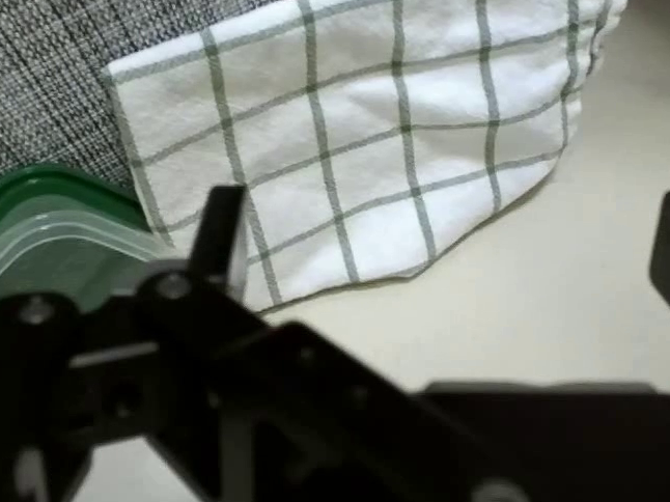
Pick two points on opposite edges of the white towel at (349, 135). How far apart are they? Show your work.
True span: about 21.6 cm
Endpoints: (143, 205), (600, 51)
Apparent span = sqrt((600 - 143)^2 + (205 - 51)^2) = 482 px
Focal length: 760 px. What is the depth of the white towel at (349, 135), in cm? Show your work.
Depth = focal length * true span / apparent span = 760 * 21.6 / 482 = 34.1 cm
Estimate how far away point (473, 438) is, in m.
0.08
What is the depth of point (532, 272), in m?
0.37
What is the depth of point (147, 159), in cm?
29.6
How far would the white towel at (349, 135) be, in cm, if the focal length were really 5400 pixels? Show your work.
Depth = focal length * true span / apparent span = 5400 * 21.6 / 482 = 242.0 cm
